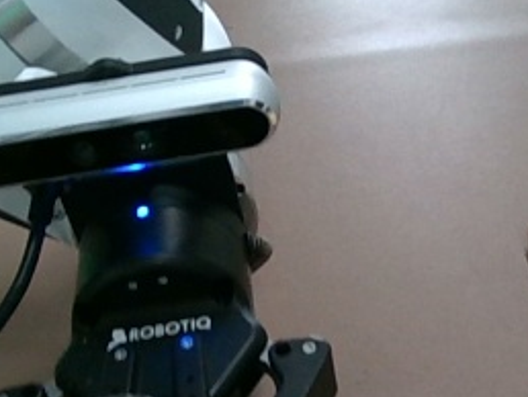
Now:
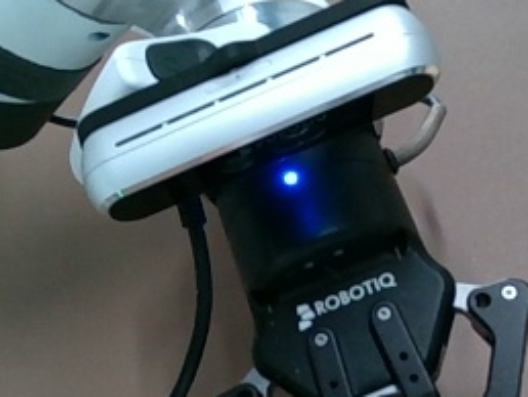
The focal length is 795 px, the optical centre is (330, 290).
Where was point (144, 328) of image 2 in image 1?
out of view
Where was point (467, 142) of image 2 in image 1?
[379, 289]
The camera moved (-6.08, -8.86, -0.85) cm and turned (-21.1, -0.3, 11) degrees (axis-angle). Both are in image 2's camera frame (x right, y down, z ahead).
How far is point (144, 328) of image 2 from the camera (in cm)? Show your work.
Match in image 1: out of view, so can't triangulate
Estimated depth ~ 43.3 cm
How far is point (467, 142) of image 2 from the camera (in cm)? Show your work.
Match in image 1: (379, 289)
Lens distortion: small
With the camera's turn undone = (379, 289) rotated by (21.1, 0.3, -11) degrees = (356, -27)
Disparity in y = -27 - 142 = -169 px
Pixels from centre = -27 - 290 = -317 px
Depth = (focal length * move down - pixels from centre * move ahead) / disparity = (795 * (-8.86) - (-317) * (-0.85)) / (-169) = (-7043.7 - 269.45) / (-169) = -7313.15 / (-169) = 43.3 cm
